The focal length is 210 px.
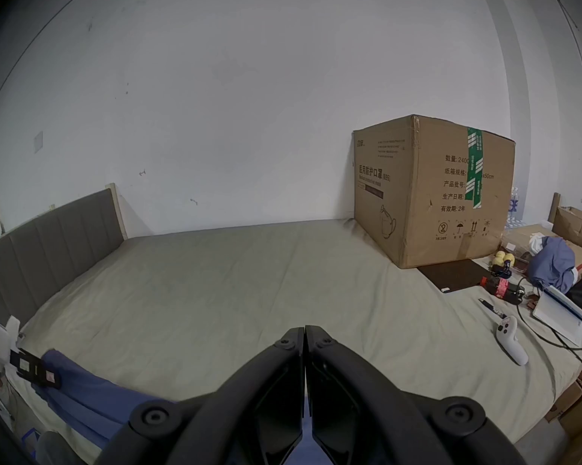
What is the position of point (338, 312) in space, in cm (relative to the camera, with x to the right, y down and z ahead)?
(11.5, 19.7, 48.9)

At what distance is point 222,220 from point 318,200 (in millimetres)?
559

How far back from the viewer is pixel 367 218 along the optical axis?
3.158ft

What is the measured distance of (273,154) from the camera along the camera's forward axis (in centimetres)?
108.1

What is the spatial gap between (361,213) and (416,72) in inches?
37.35

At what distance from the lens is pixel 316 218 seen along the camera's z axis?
3.995ft

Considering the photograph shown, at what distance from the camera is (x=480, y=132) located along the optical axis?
0.47 metres

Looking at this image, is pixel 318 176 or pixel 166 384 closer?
pixel 166 384

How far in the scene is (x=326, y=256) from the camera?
770 millimetres

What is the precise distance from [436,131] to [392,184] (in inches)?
9.54

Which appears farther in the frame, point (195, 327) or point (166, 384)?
point (195, 327)

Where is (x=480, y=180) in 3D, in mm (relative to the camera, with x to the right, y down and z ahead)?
(643, -186, 527)

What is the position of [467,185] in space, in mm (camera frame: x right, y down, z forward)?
(581, -161, 536)

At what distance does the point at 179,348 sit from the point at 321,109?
115.8 cm

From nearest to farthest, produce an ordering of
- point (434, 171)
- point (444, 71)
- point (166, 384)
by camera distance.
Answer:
point (166, 384)
point (434, 171)
point (444, 71)

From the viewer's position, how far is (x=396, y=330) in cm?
40.8

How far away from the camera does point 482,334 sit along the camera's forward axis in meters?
0.32

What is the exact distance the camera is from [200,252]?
2.926 ft

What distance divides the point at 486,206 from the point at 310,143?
87.6 cm

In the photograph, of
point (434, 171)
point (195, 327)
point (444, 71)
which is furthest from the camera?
point (444, 71)

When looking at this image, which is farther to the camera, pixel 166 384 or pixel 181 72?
pixel 181 72

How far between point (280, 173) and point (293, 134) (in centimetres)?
21.7

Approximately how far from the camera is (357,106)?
990 millimetres
